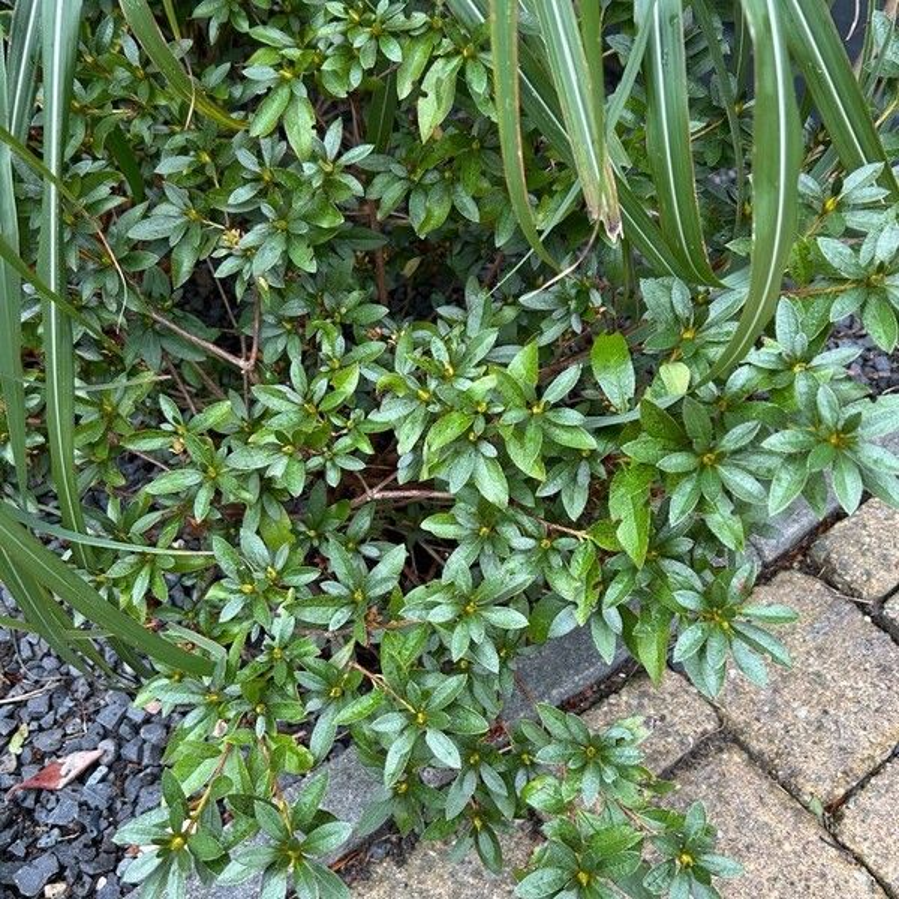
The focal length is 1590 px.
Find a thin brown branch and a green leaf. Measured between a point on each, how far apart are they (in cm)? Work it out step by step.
Thin brown branch: pixel (400, 496), depth: about 129.6 cm
Green leaf: pixel (436, 95), depth: about 113.9 cm
Offset in the image plane: about 29.3 cm
Depth offset = 129.6 - 113.9 = 15.7 cm
Straight-line distance = sqrt(offset in the image plane^2 + depth offset^2) = sqrt(29.3^2 + 15.7^2) = 33.2 cm
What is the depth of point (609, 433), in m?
1.150
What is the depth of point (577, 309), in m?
1.263
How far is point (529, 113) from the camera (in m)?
1.143
